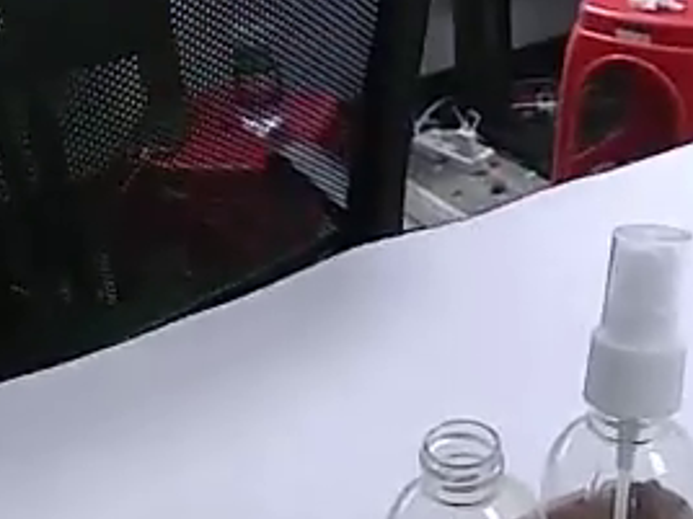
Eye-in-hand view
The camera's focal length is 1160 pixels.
What's the distance to the spot at pixel (448, 326) from the camera position? A rough figure will do.

About 501 mm.

What's the distance to the spot at pixel (236, 352) from the camera position? A rough figure will do.

About 508 mm.

What's the distance to the spot at pixel (130, 280) from the camera position? A rough figure will do.

About 697 mm.

What's the distance to the spot at pixel (448, 375) from the camera position? A rough figure will do.

About 470 mm.

What's the distance to the spot at pixel (536, 101) from the camera position? A rough figure will do.

About 2417 mm.

What's the distance to the spot at pixel (479, 442) from the camera position? A rough figure will do.

About 268 mm.

Give an estimate of the distance between the spot at pixel (479, 442) and the spot at pixel (448, 375). A rough figure will do.

Around 203 mm, point to point.

